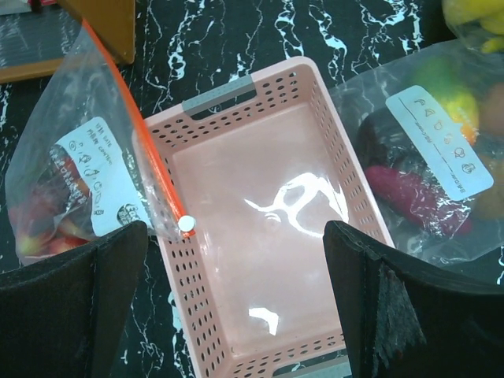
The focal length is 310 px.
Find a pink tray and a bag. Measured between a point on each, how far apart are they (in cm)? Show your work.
Pink tray: pixel (264, 169), depth ≈ 38.6 cm
Bag: pixel (422, 116), depth ≈ 30.0 cm
Offset in the image plane ≈ 15.8 cm
Depth offset = 38.6 − 30.0 = 8.6 cm
Total distance = √(offset in the image plane² + depth offset²) = √(15.8² + 8.6²) = 18.0 cm
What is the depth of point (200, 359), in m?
0.29
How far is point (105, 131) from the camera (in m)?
0.32
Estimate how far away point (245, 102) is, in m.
0.35
